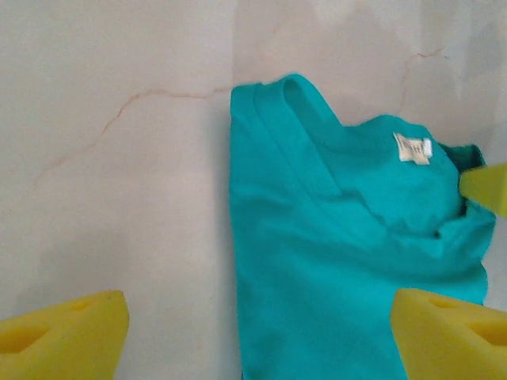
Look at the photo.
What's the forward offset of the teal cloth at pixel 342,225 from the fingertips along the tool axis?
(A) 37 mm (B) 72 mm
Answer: (B) 72 mm
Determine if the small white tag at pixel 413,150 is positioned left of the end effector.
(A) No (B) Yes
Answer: (A) No
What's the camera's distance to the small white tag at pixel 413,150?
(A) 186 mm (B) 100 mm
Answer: (A) 186 mm
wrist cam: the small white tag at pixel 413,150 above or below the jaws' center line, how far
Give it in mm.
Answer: up: 13 mm
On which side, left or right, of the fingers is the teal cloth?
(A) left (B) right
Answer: (B) right
